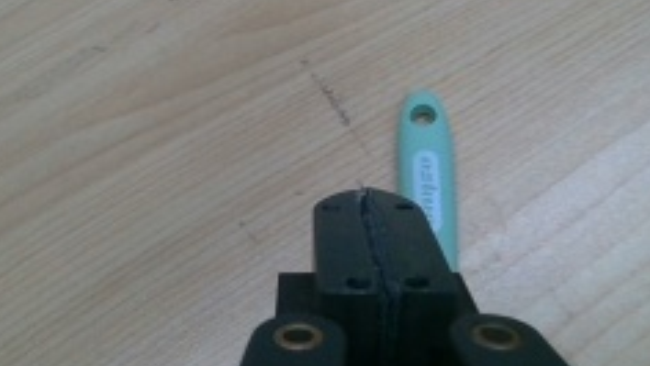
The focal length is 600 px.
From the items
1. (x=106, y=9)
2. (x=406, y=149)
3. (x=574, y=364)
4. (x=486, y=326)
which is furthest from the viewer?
(x=106, y=9)

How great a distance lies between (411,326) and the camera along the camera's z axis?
78 millimetres

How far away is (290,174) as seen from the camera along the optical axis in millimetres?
179

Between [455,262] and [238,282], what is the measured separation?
0.060 metres

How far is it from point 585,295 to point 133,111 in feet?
0.481

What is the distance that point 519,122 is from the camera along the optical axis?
0.176 m

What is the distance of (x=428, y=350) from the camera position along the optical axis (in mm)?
78

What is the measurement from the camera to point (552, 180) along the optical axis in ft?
0.550

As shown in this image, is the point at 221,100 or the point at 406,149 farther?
the point at 221,100

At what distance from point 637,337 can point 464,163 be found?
6.2 cm

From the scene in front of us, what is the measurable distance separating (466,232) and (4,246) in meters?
0.140

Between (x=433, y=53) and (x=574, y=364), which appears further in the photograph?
(x=433, y=53)

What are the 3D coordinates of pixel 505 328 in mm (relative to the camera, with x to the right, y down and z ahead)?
(22, 18, 74)

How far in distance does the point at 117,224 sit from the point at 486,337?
136mm

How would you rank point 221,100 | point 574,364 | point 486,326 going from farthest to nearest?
1. point 221,100
2. point 574,364
3. point 486,326

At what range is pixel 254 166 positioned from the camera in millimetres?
182

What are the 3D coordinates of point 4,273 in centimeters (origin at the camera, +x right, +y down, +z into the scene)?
(-9.9, 2.8, 17.8)

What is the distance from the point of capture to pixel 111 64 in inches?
8.11

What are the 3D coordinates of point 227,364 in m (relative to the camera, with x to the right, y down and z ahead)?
(-0.026, 0.049, 0.158)

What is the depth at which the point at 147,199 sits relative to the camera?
18.2 cm

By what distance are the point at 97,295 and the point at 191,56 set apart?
85mm

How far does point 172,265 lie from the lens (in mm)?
172

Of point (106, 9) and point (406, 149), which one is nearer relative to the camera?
point (406, 149)
